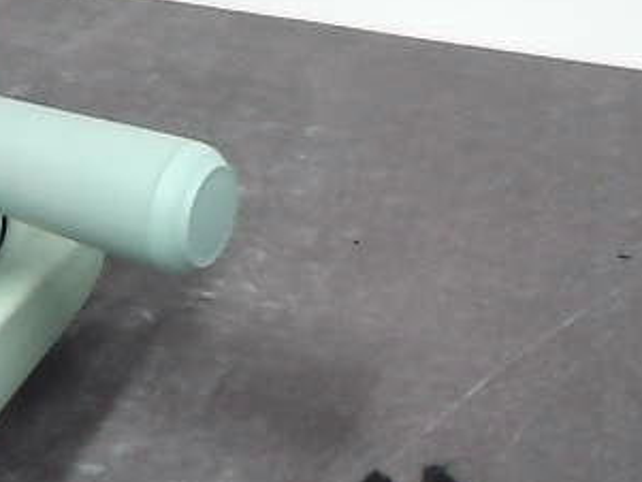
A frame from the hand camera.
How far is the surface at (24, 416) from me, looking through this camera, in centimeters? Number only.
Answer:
32.5
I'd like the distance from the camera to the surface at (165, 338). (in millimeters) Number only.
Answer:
369
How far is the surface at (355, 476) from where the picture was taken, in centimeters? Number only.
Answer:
30.9
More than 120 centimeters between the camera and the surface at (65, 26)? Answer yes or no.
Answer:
no
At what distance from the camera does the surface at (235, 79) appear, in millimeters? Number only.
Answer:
611
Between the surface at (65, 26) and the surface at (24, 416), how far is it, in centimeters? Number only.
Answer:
40.7
